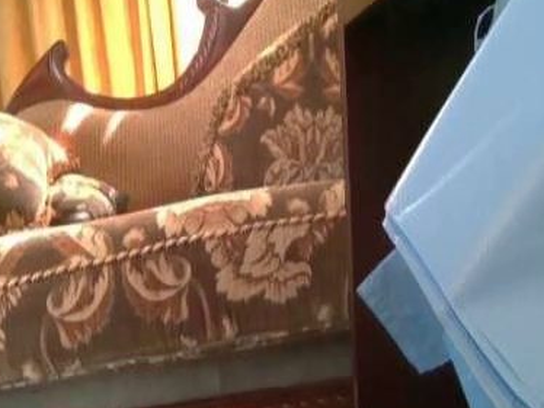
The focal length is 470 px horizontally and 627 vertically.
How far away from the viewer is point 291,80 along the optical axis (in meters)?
1.579

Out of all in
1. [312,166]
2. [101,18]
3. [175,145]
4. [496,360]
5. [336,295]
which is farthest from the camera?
[101,18]

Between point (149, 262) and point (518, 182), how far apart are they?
0.788m

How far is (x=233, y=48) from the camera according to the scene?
1864 mm

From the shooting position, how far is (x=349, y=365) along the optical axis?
3.343 ft

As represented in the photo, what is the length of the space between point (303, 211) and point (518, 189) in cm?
77.8

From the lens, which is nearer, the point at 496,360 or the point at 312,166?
the point at 496,360

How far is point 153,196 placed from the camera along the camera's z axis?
1.643 m

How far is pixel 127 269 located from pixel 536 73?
0.791 meters

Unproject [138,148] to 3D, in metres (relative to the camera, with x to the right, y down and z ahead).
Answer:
(-0.490, -0.152, 1.711)

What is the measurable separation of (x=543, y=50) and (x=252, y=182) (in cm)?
129.6

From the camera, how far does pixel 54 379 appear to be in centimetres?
87.3

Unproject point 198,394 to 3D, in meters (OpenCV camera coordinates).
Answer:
(-0.158, 0.307, 0.984)

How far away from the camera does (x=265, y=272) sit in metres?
0.910

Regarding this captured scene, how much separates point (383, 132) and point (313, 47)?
1042 mm

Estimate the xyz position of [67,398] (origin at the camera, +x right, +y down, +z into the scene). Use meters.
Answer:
(-0.435, 0.310, 0.938)

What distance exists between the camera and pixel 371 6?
1.758 ft

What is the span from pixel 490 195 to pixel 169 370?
2.899 feet

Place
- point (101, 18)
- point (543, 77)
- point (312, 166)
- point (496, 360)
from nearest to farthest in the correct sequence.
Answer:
point (496, 360), point (543, 77), point (312, 166), point (101, 18)

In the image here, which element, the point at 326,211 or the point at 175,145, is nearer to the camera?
the point at 326,211

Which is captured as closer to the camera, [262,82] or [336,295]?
[336,295]

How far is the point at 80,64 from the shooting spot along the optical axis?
2415 millimetres

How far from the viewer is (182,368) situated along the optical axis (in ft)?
3.175
